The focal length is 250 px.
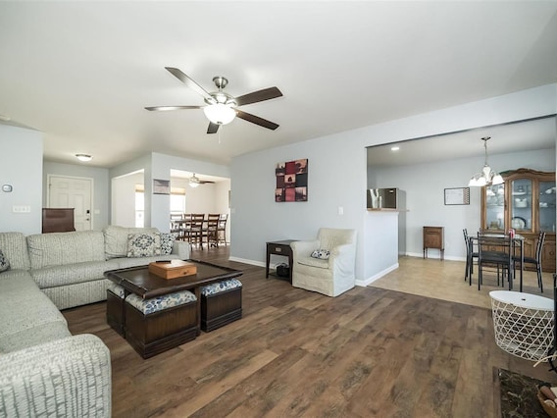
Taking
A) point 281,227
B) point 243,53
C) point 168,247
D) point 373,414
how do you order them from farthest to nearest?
1. point 281,227
2. point 168,247
3. point 243,53
4. point 373,414

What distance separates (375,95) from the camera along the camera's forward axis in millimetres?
2821

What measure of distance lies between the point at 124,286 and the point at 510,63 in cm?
381

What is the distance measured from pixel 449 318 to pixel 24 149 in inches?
245

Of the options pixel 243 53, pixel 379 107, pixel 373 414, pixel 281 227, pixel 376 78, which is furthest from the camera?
pixel 281 227

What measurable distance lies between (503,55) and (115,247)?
4.80 metres

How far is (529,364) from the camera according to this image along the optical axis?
192cm

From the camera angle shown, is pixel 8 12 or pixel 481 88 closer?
pixel 8 12

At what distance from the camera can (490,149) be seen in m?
5.16

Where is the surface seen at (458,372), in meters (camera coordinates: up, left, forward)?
(-1.14, -1.25, 1.80)

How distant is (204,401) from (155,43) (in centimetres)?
248

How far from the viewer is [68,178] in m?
6.87

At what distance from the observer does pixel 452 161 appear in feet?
20.0

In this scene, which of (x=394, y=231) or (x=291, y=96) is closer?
(x=291, y=96)

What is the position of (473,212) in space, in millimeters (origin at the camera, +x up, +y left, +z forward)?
(-77, -4403, 5860)

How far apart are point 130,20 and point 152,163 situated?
13.3 feet

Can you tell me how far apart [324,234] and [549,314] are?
2555 millimetres

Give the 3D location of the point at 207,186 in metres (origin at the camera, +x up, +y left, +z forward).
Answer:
(0.88, 2.86, 10.14)

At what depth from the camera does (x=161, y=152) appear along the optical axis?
5446mm

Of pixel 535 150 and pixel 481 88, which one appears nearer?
pixel 481 88

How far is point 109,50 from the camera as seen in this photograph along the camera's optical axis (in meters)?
2.01

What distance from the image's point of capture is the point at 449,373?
1789 mm

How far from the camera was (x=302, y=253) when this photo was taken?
3.85m
